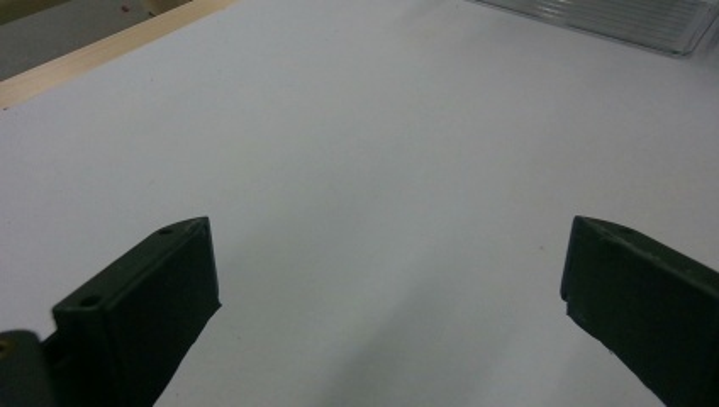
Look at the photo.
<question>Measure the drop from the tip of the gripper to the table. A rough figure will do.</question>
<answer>0.07 metres</answer>
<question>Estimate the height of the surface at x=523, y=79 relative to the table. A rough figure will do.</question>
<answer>0.00 metres</answer>
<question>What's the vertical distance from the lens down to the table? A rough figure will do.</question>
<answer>0.16 metres</answer>
